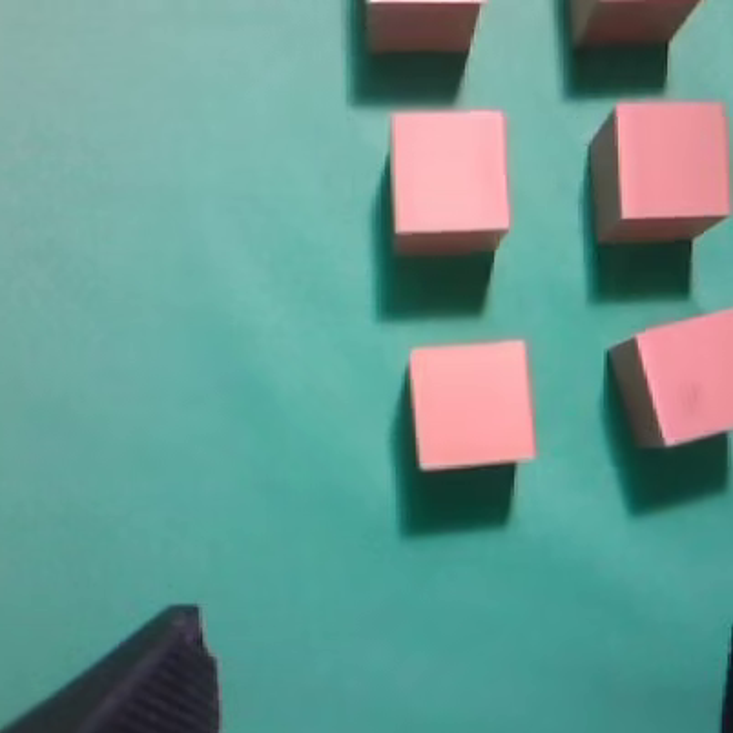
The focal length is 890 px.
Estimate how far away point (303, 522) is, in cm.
25.0
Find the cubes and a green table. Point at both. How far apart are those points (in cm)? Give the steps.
Cubes: pixel (471, 403), depth ~ 22.9 cm
Green table: pixel (124, 365), depth ~ 24.8 cm
Difference across the image ~ 9.6 cm
Depth difference = 24.8 - 22.9 = 1.9 cm
Straight-line distance = sqrt(difference across the image**2 + depth difference**2) = sqrt(9.6**2 + 1.9**2) = 9.8 cm
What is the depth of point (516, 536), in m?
0.255
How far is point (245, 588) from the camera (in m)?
0.247
